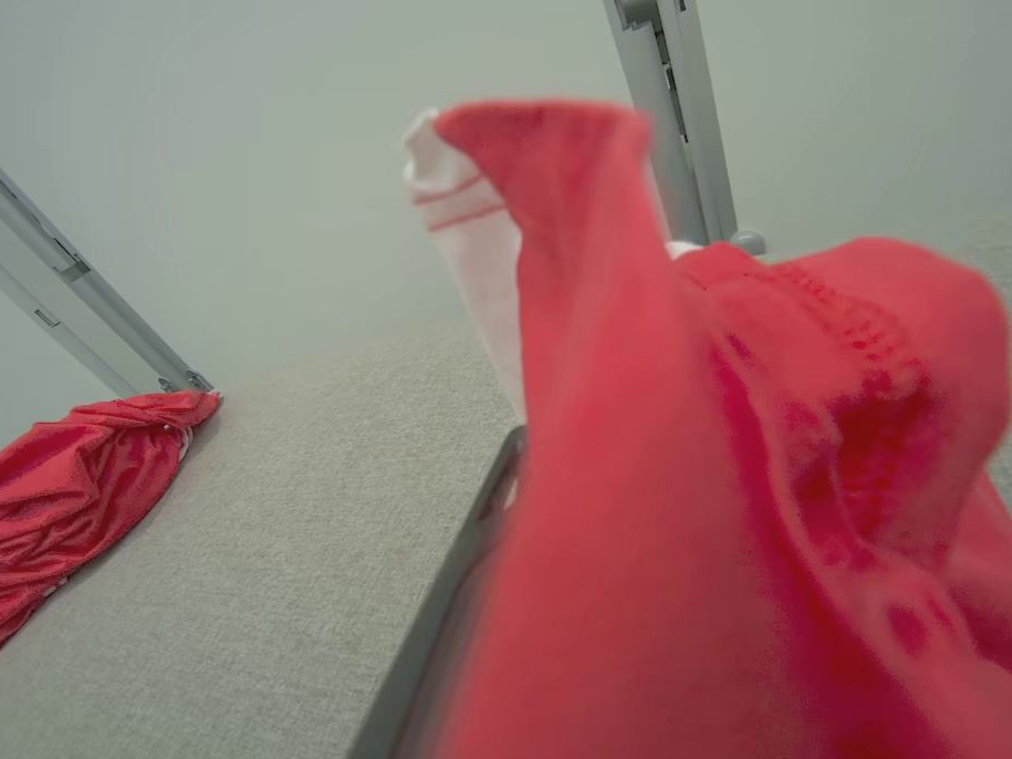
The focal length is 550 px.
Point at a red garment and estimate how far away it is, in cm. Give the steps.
Position in the image: (59, 496)
Edge pixels: (8, 446), (104, 549)
Size in the image = sqrt((104 - 8)**2 + (549 - 446)**2) = 141 px
Real size ~ 8.9 cm
Depth = focal length * real size / size in the image = 550 * 8.9 / 141 = 34.7 cm
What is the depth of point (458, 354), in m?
0.375
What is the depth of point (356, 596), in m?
0.238
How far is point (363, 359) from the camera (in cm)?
44.1
